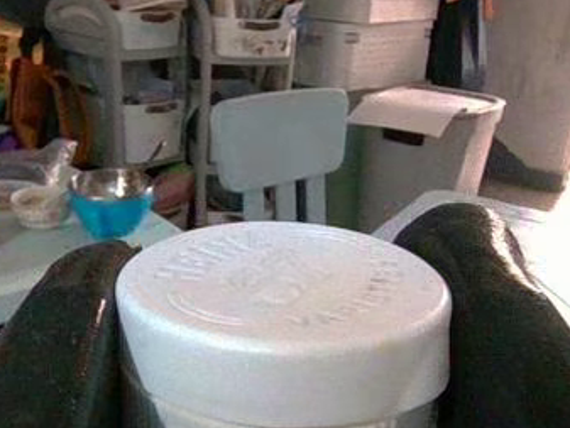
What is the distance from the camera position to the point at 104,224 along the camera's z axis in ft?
3.26

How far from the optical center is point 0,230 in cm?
101.4

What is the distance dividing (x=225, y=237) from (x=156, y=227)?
3.255 ft

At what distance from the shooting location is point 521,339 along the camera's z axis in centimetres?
7.1

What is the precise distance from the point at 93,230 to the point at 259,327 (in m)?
0.98

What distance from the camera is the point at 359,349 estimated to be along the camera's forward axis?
0.06 m

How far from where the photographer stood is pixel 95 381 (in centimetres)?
6.3

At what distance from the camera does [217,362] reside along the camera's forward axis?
62 mm

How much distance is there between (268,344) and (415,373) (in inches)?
0.60

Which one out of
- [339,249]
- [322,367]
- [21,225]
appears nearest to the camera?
[322,367]

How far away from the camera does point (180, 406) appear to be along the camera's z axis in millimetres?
65

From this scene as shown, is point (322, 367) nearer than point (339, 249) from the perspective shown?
Yes

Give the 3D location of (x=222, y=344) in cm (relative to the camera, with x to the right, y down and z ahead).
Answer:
(-0.6, 1.2, 6.2)

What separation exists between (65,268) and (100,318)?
0.01 meters

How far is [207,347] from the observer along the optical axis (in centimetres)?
6.3

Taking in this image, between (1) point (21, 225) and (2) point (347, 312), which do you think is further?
(1) point (21, 225)

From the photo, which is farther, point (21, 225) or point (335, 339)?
point (21, 225)

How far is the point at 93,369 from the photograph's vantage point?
0.06m

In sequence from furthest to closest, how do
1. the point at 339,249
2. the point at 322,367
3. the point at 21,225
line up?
the point at 21,225
the point at 339,249
the point at 322,367

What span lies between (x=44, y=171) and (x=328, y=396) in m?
1.17

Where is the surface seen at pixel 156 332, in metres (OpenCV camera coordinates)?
(-0.013, 0.012, 0.066)

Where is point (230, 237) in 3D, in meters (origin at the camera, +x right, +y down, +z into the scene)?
(-0.007, 0.003, 0.088)

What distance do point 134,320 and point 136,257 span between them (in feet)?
0.05
